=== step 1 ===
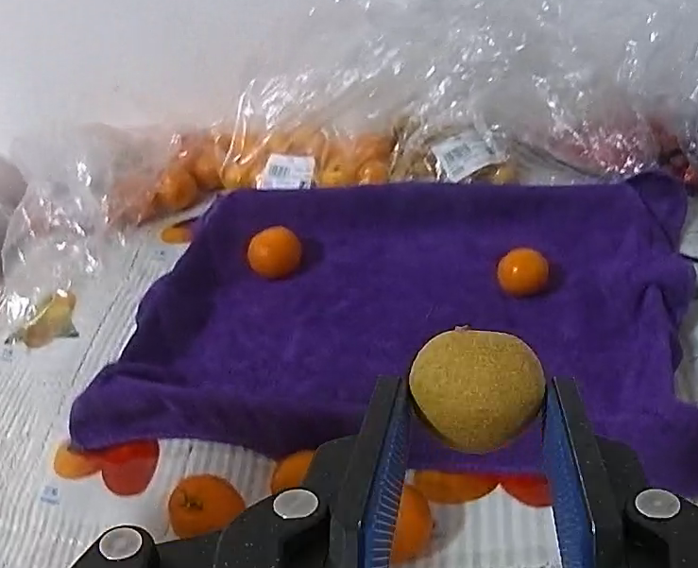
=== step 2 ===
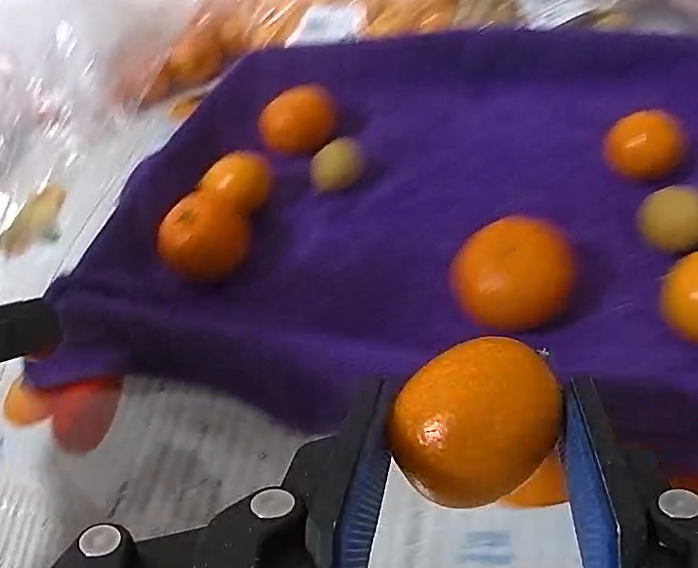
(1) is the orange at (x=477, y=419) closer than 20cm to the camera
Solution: yes
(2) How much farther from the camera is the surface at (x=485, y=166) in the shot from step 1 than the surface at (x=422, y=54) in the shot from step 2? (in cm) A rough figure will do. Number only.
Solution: 15
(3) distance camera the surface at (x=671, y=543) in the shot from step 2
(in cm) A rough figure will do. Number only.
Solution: 7
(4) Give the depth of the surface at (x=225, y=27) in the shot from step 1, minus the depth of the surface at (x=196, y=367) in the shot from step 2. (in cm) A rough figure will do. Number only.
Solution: 33
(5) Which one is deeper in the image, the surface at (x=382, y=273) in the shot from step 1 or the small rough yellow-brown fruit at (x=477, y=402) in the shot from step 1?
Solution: surface at (x=382, y=273) in the shot from step 1
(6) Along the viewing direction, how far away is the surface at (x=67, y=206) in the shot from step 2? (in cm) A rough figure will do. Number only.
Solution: 39
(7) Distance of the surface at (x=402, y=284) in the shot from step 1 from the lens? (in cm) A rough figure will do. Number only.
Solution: 41
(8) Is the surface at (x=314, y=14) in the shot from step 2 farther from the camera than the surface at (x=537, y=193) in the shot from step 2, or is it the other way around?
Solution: surface at (x=314, y=14) in the shot from step 2
